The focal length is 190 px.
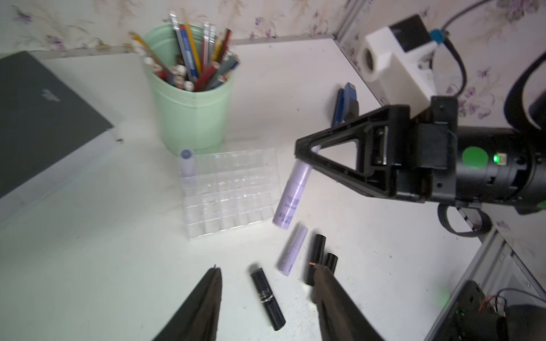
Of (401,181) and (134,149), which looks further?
(134,149)

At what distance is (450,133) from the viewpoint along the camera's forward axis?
114 mm

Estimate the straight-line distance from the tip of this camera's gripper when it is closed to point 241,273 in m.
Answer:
0.224

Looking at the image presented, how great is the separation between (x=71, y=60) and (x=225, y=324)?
0.478 meters

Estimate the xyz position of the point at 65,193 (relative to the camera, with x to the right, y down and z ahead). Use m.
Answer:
(-0.276, 0.033, 0.258)

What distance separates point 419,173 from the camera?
0.408 feet

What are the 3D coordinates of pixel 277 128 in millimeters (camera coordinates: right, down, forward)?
(18, -83, 422)

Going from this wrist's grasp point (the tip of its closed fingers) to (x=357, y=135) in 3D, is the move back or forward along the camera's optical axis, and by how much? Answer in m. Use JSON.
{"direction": "forward", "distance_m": 0.060}

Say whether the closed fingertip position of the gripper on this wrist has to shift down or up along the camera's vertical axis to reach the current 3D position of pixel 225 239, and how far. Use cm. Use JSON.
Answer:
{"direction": "down", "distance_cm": 5.5}

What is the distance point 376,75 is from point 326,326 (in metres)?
0.182

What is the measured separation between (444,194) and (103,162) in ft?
1.290

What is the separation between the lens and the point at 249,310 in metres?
0.276

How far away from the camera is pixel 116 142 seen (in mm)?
302

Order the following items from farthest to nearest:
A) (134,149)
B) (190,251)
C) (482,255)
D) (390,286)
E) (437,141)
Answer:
(482,255) → (390,286) → (134,149) → (190,251) → (437,141)

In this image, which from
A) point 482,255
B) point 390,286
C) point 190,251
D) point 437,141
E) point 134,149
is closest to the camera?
point 437,141

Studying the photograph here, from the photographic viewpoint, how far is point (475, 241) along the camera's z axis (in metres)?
0.486

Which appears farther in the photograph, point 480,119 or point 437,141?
point 480,119

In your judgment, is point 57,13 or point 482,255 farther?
point 482,255

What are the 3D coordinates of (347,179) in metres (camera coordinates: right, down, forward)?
(0.060, 0.008, 0.147)

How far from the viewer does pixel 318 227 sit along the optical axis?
1.184 ft

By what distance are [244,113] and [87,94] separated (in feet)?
0.869

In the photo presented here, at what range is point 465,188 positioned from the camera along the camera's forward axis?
0.130 meters

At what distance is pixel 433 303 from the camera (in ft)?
1.242

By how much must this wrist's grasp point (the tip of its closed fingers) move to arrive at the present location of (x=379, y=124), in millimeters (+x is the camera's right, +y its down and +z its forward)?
(80, -81, 45)

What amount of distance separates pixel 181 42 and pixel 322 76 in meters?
0.415

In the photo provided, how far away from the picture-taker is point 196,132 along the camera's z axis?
0.256 meters

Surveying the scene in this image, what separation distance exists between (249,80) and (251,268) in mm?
371
